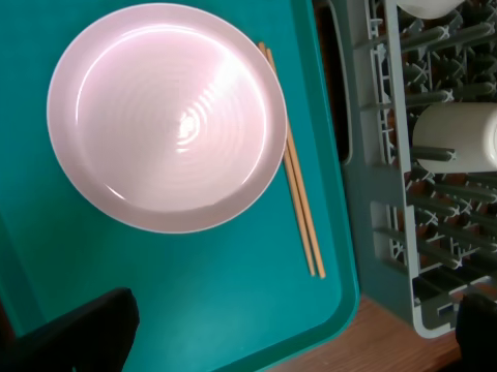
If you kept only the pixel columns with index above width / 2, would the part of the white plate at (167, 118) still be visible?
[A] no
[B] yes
[A]
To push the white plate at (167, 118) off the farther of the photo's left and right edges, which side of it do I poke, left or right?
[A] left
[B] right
[A]
